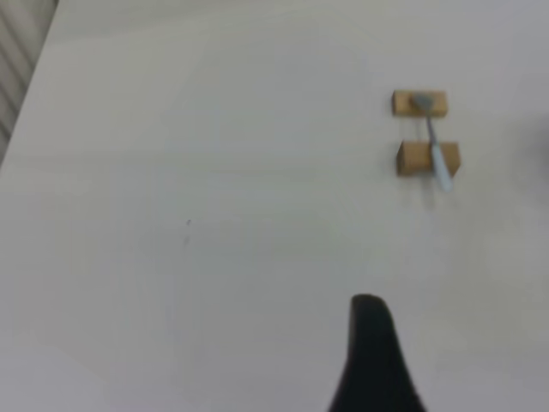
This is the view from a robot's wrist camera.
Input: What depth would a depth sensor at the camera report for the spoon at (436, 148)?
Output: 54.7 centimetres
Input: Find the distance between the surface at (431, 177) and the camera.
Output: 57.6 centimetres
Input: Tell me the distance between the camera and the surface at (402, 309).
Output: 50.7 centimetres
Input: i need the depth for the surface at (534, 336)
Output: 49.6 centimetres
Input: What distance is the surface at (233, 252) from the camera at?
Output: 53.2 centimetres
